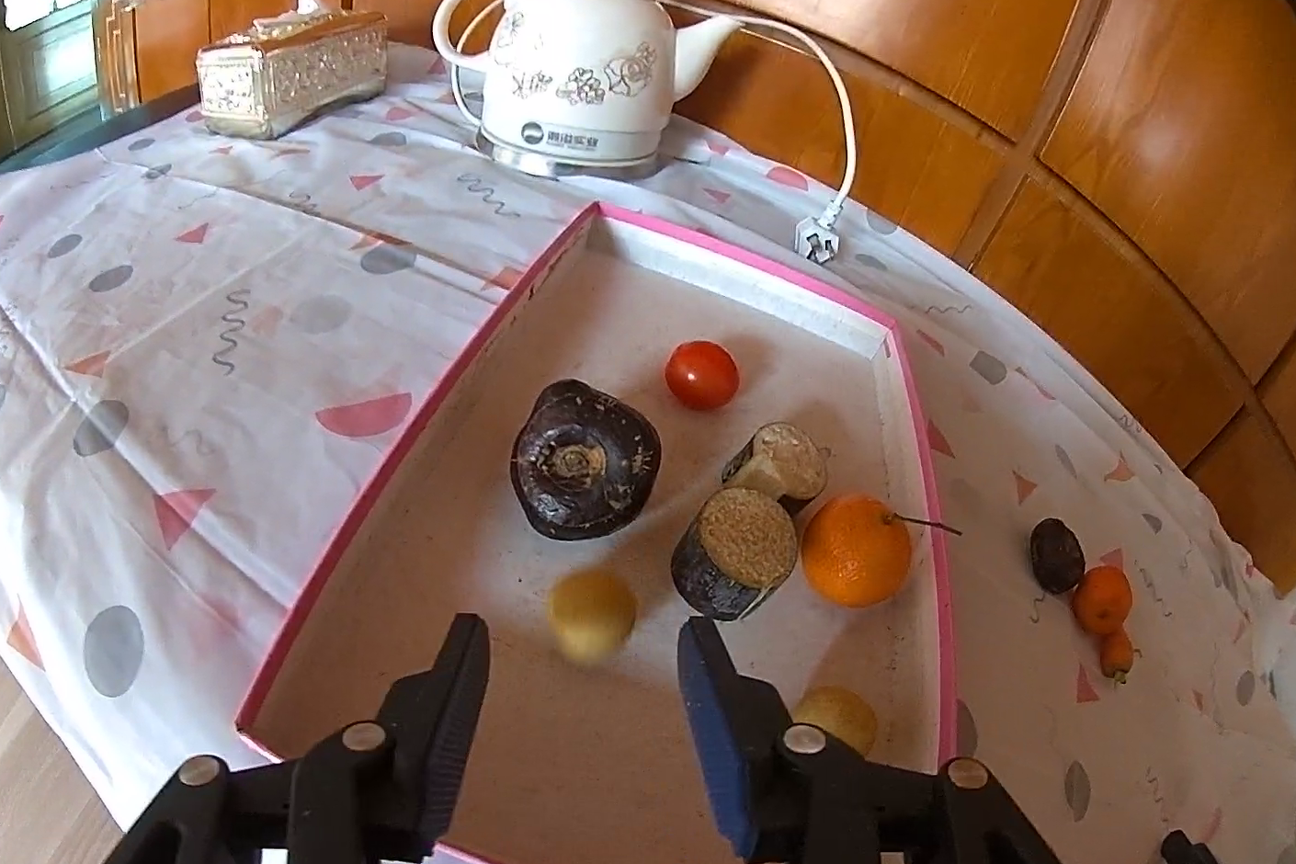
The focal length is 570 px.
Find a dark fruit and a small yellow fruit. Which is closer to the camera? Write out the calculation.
Dark fruit: pixel (1057, 561), depth ≈ 21.8 cm
Small yellow fruit: pixel (593, 610), depth ≈ 15.1 cm
Depths: 15.1 < 21.8
Closer: small yellow fruit
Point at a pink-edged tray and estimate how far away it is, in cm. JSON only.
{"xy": [583, 789], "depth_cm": 13.6}
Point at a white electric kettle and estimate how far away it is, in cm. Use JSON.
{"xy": [587, 67], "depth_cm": 30.5}
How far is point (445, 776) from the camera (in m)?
0.076
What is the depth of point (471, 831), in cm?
12.4
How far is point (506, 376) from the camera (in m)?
0.223
